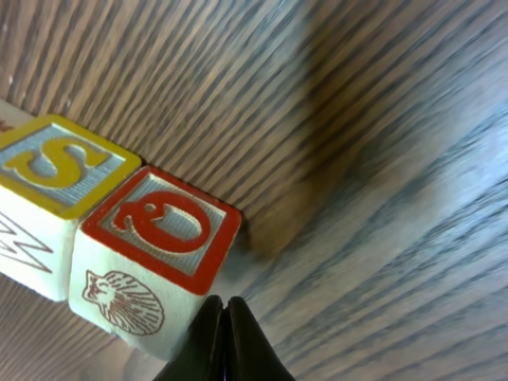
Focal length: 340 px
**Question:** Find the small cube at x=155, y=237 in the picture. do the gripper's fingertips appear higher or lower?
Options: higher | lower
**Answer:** lower

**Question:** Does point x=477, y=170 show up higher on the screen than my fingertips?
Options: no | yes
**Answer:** yes

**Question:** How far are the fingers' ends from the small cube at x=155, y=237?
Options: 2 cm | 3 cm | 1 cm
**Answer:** 3 cm

